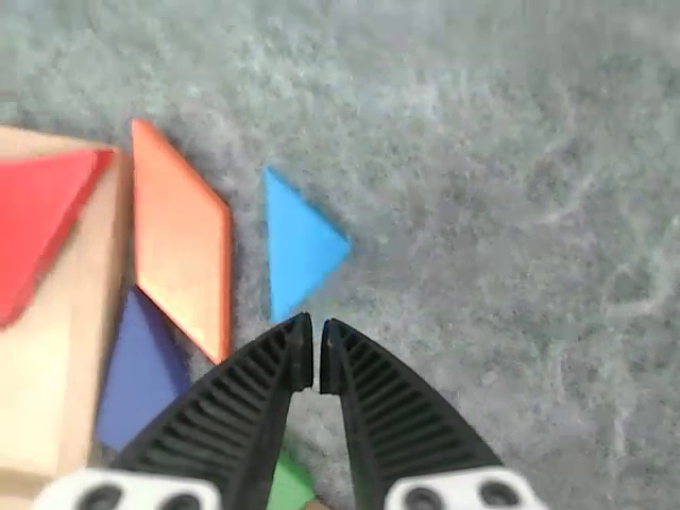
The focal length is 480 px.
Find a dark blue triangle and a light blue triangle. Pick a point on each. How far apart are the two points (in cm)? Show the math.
Dark blue triangle: pixel (138, 371), depth: about 14.3 cm
Light blue triangle: pixel (296, 249), depth: about 13.8 cm
Offset across the image: about 6.0 cm
Depth offset = 14.3 - 13.8 = 0.5 cm
Total distance = sqrt(offset across the image^2 + depth offset^2) = sqrt(6.0^2 + 0.5^2) = 6.0 cm
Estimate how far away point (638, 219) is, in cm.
14.4
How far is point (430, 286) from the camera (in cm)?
14.8
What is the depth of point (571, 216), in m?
0.144
